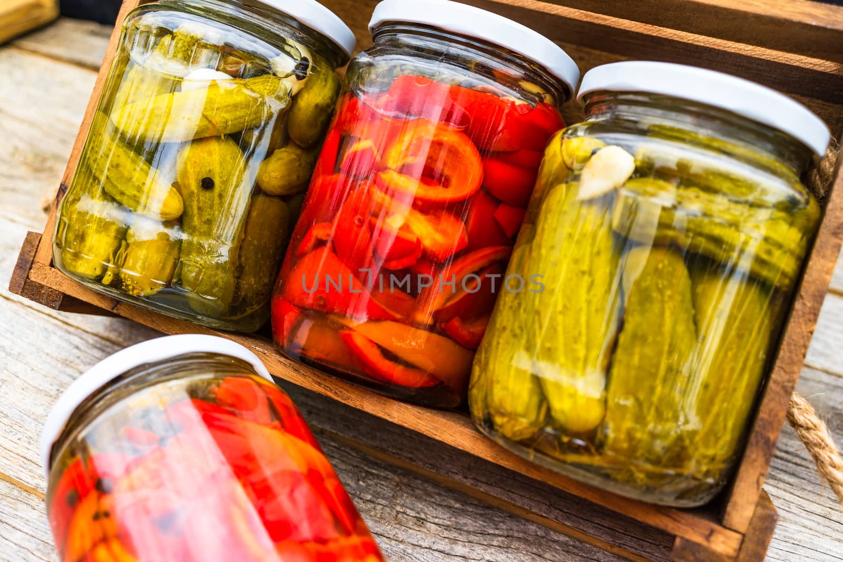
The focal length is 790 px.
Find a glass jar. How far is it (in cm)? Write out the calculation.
Position in the image: (652, 282)
Edge pixels: (584, 480), (723, 76)
Size in the image = sqrt((723 - 584)^2 + (480 - 76)^2) = 427 px
Real size ≈ 14.3 cm
Distance from the camera = focal length * real size / size in the image = 790 * 14.3 / 427 = 26.5 cm
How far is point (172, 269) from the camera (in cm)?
31.3
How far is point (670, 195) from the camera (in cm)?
26.1
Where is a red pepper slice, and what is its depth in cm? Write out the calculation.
Position in the image: (421, 351)
Edge pixels: (338, 318), (470, 372)
Size in the image = sqrt((470 - 338)^2 + (372 - 318)^2) = 143 px
Real size ≈ 5.4 cm
Distance from the camera = focal length * real size / size in the image = 790 * 5.4 / 143 = 29.8 cm
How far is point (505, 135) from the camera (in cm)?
29.7
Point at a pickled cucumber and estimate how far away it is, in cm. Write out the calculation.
Position in the image: (575, 305)
Edge pixels: (573, 431), (575, 182)
Size in the image = sqrt((575 - 573)^2 + (431 - 182)^2) = 249 px
Real size ≈ 8.4 cm
Distance from the camera = focal length * real size / size in the image = 790 * 8.4 / 249 = 26.7 cm
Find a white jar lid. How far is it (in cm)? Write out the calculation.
Position in the image: (713, 96)
Edge pixels: (592, 68), (830, 131)
Size in the image = sqrt((830 - 592)^2 + (131 - 68)^2) = 246 px
Real size ≈ 8.1 cm
Distance from the camera = focal length * real size / size in the image = 790 * 8.1 / 246 = 26.0 cm
